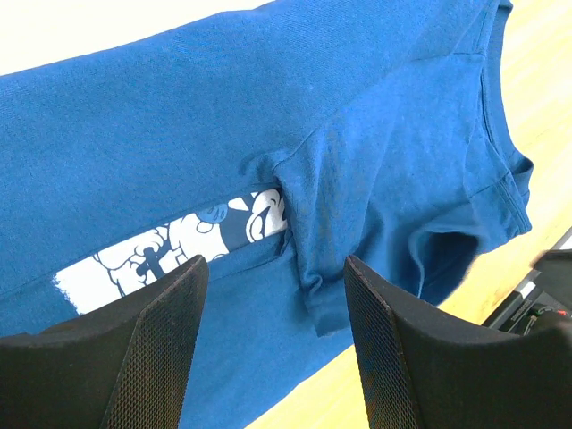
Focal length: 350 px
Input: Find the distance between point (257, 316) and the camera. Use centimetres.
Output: About 21.4cm.
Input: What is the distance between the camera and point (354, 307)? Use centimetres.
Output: About 12.6cm.
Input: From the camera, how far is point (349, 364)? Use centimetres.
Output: About 26.3cm.
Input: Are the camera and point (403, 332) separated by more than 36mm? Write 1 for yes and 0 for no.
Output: 1
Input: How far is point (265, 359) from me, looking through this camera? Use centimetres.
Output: About 22.0cm.
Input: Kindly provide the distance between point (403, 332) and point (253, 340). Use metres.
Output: About 0.158m.
